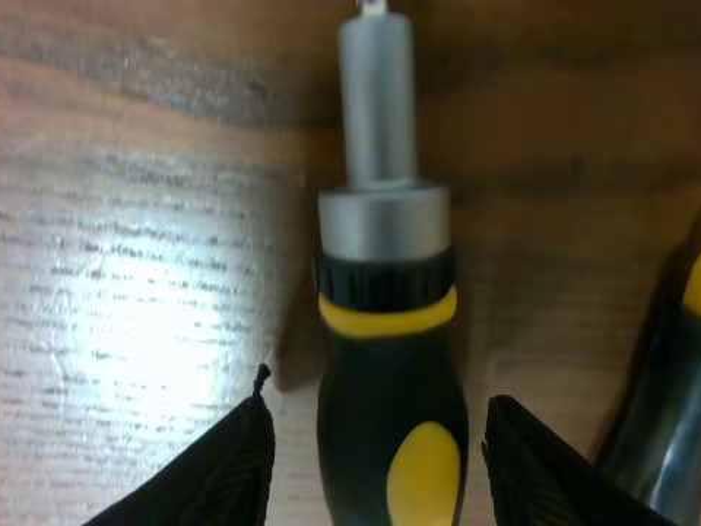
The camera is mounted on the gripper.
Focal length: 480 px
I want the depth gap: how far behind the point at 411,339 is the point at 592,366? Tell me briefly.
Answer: Estimated 3.4 centimetres.
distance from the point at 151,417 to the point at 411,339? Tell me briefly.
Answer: About 6.8 centimetres.
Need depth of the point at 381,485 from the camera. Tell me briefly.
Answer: That's 8.1 centimetres.
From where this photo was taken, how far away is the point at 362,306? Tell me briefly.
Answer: The depth is 7.6 centimetres.
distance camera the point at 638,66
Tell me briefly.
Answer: I'd estimate 8.5 centimetres.
